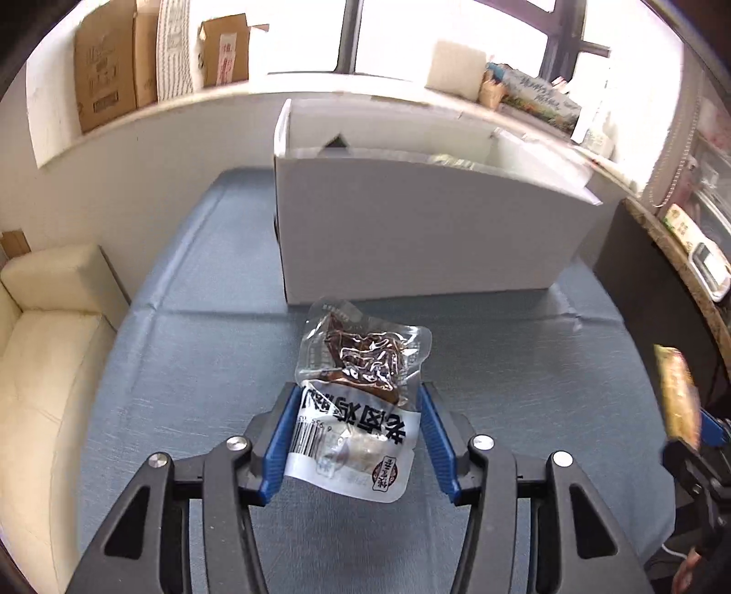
### What depth does the camera see the point at 360,289 at?
In this image, the depth of the point at 360,289 is roughly 23.3 cm.

### So how far away from us is the point at 487,381 in this picture?
The point at 487,381 is at a depth of 19.6 cm.

### How long would a straight line from the point at 335,85 to the point at 360,289 be?
Straight-line distance, the point at 335,85 to the point at 360,289: 39.4 cm.

### Q: distance between the point at 326,499 and the point at 323,503?
As the crow flies, the point at 326,499 to the point at 323,503 is 0.3 cm.

### I'd like to know the distance between the point at 487,381 and the point at 381,448.
Taking depth into account, the point at 487,381 and the point at 381,448 are 13.5 cm apart.

### In this picture, how far from the camera is the point at 326,499?
The camera is separated from the point at 326,499 by 13.7 cm.

### Would you say the point at 381,448 or the point at 513,392 is farther from the camera?
Checking the point at 381,448 against the point at 513,392, the farther from the camera turns out to be the point at 513,392.

